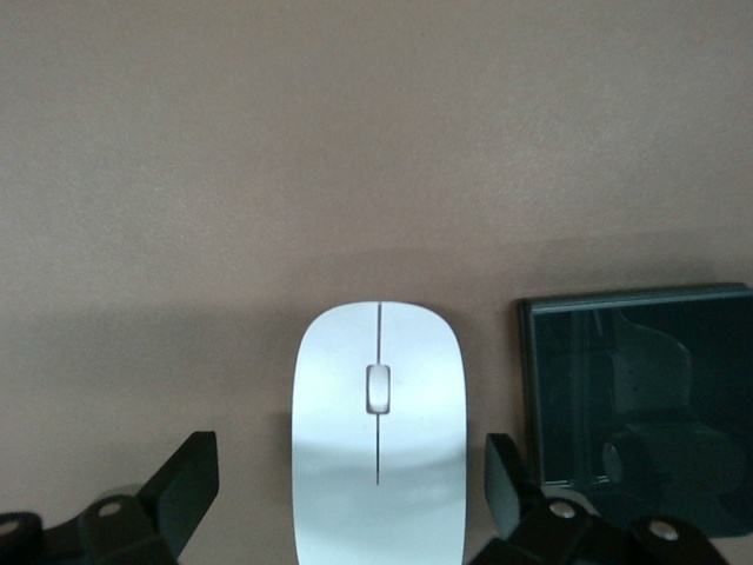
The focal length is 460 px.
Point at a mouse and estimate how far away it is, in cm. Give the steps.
Pixel: (380, 429)
Endpoints: (292, 433), (466, 433)
Apparent size = 466 - 292 = 174 px
Physical size ~ 5.5 cm
Depth = focal length * physical size / apparent size = 460 * 5.5 / 174 = 14.5 cm
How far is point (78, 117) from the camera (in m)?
0.166
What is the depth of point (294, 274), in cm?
16.5
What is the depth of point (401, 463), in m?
0.142
